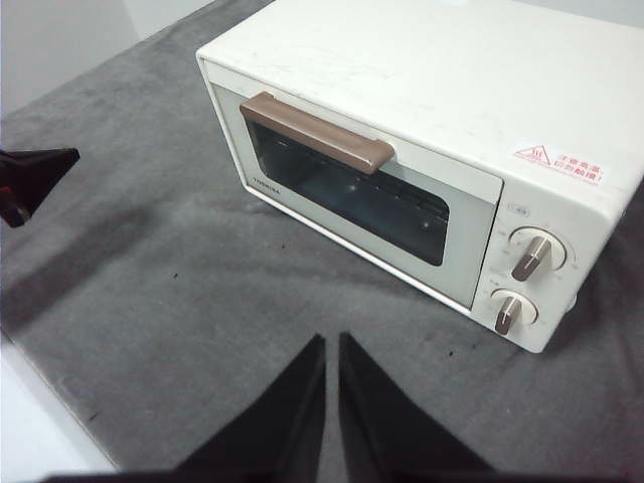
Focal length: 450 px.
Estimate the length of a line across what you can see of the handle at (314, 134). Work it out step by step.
Real span ≈ 2.5 cm
Edge pixels: (309, 147), (321, 119)
Span in pixels = √((321 − 309)² + (147 − 119)²) = 30 px
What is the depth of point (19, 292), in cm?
52.1
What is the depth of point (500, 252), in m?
0.33
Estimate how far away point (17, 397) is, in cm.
44.0
